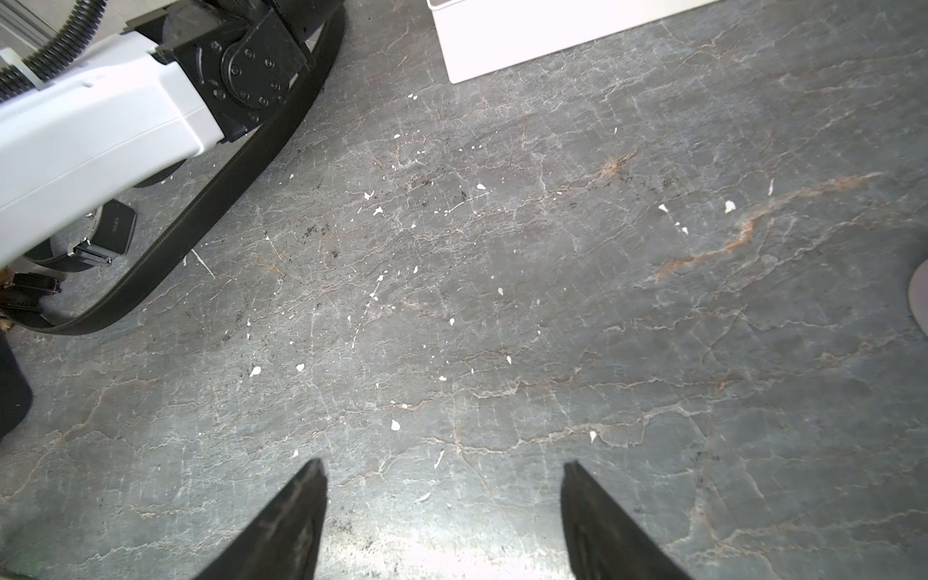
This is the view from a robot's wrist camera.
Prompt: What's the along-axis gap between the gripper tips and the long belt at pixel (226, 174)?
Response: That'd be 33.1cm.

Prompt: To get the long belt at pixel (226, 174) straight ahead of the gripper, up or down in its camera view?
Response: Go up to aim at the long belt at pixel (226, 174).

Prompt: Which way must you shift to be aligned with the long belt at pixel (226, 174): left or right?
Response: Looks like left.

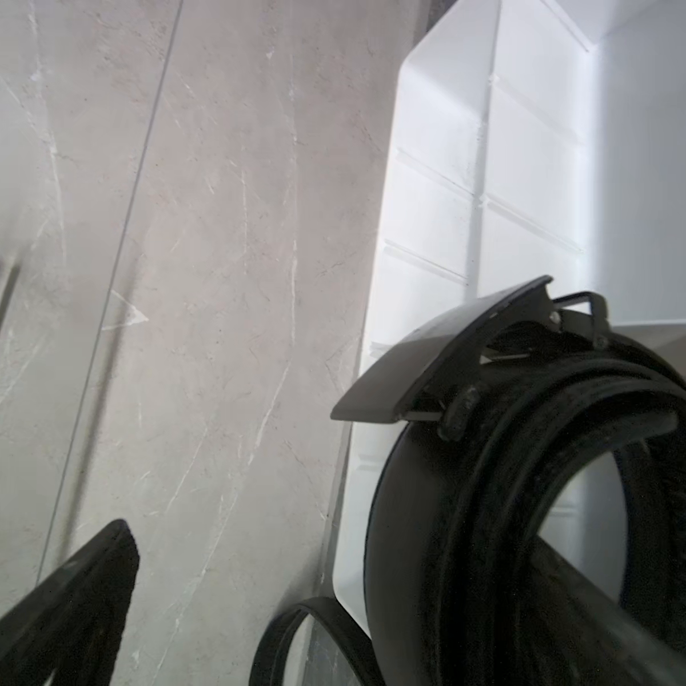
Prompt: To get the coiled black belt at pixel (475, 505) straight ahead of the gripper, up or down in its camera view?
Response: Go up to aim at the coiled black belt at pixel (475, 505).

Prompt: Which way must you shift to be aligned with the coiled black belt at pixel (475, 505): left or right?
Response: Looks like right.

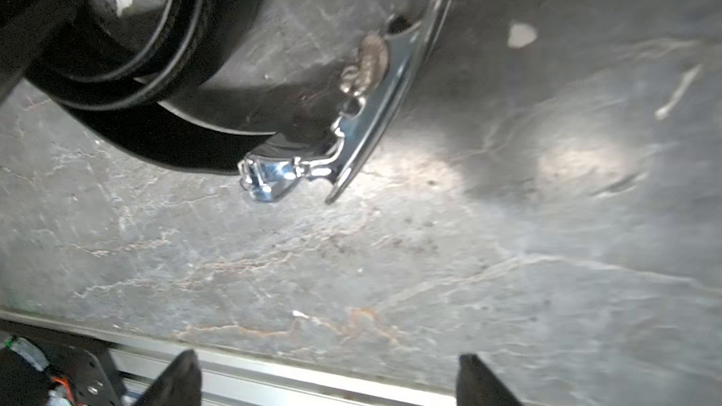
Prompt: To get the silver buckle at pixel (355, 108) straight ahead of the gripper, up or down in its camera view?
Response: Go up to aim at the silver buckle at pixel (355, 108).

